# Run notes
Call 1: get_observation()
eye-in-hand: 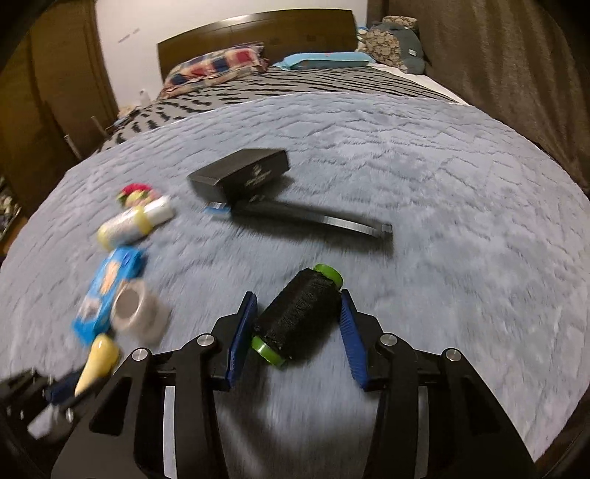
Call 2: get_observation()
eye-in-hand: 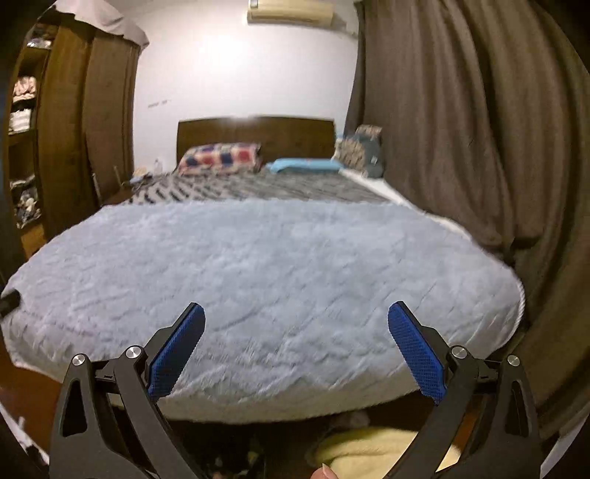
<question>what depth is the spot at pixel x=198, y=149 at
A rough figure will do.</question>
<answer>1.60 metres</answer>
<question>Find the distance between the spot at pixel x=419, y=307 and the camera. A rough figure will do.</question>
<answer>0.34 metres</answer>
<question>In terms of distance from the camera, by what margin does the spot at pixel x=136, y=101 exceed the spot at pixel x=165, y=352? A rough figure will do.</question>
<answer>1.46 metres</answer>
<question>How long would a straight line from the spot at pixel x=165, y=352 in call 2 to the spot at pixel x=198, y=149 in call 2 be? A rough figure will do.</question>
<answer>1.87 metres</answer>
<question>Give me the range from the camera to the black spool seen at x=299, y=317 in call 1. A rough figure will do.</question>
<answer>0.09 metres</answer>
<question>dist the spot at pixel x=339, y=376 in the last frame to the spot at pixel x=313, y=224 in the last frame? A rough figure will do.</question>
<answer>0.47 metres</answer>
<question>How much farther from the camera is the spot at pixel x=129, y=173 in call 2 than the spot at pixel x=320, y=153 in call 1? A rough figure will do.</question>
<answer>1.53 metres</answer>
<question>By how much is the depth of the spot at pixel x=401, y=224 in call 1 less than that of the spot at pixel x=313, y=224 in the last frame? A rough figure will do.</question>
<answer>0.52 metres</answer>
